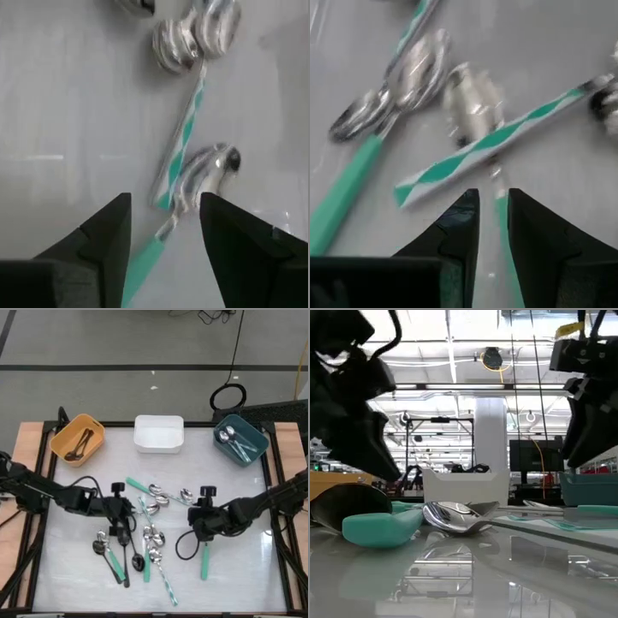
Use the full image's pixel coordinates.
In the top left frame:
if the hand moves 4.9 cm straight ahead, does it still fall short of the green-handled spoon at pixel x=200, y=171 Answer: Yes.
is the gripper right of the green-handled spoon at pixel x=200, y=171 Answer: No.
